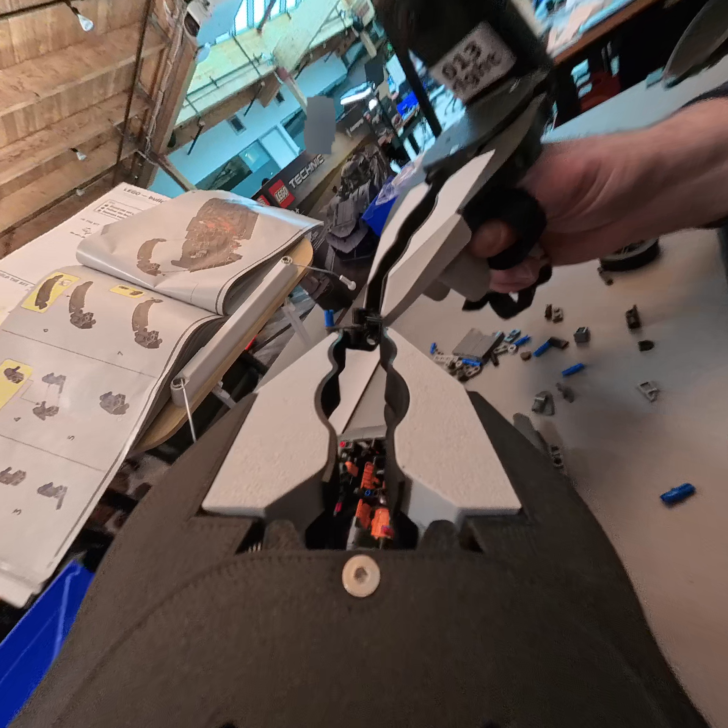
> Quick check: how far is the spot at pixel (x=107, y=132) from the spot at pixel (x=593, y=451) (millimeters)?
6698 mm
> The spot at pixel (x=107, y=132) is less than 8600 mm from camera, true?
yes
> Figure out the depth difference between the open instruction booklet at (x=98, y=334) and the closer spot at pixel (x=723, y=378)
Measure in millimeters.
107 mm
